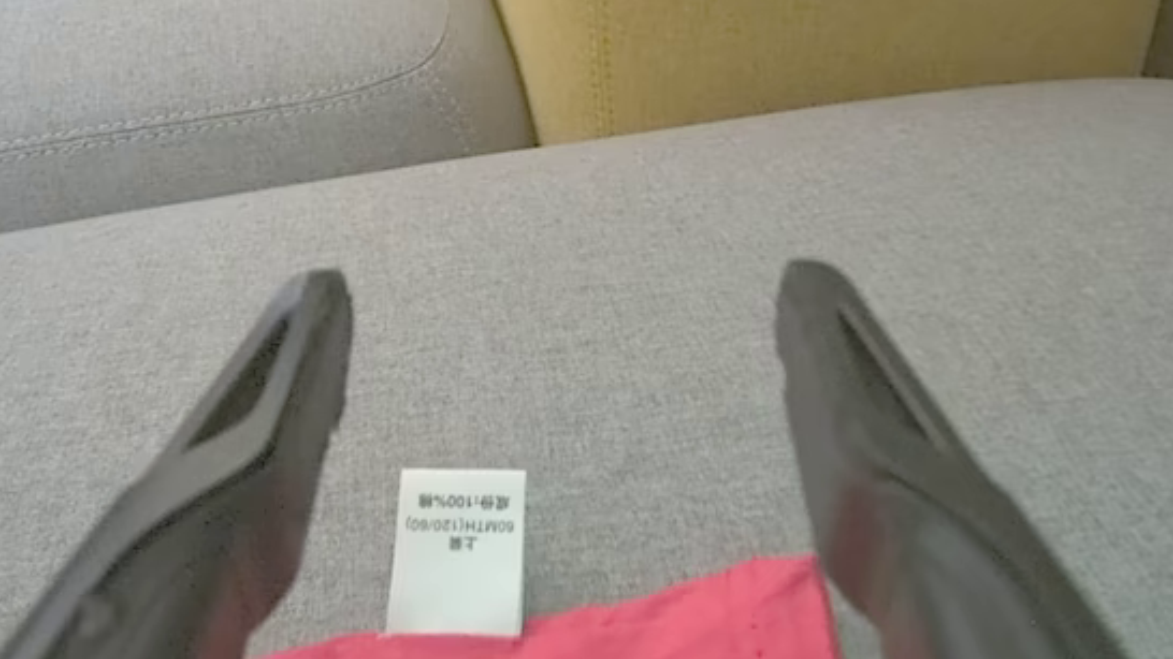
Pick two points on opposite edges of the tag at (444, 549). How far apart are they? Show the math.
True size ≈ 2.8 cm
Edge pixels: (394, 548), (525, 553)
Size in pixels = √((525 − 394)² + (553 − 548)²) = 131 px
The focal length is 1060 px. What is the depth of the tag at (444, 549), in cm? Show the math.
Distance from the camera = focal length × true size / size in pixels = 1060 × 2.8 / 131 = 22.7 cm
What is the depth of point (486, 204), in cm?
35.4
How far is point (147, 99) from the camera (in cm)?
51.6
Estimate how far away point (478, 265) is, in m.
0.318
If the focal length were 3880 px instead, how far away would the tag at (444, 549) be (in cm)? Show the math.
Distance from the camera = focal length × true size / size in pixels = 3880 × 2.8 / 131 = 82.9 cm
